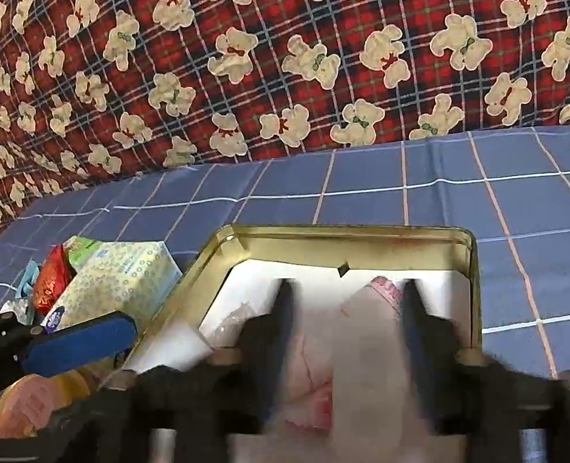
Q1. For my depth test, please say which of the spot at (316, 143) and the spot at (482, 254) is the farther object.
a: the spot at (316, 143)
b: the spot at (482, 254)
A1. a

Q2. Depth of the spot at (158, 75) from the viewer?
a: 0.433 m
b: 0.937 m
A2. a

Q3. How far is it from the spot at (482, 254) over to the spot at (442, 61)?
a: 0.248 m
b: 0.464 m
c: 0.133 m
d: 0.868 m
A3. a

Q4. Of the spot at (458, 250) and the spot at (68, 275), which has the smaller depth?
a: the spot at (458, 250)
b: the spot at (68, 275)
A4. a

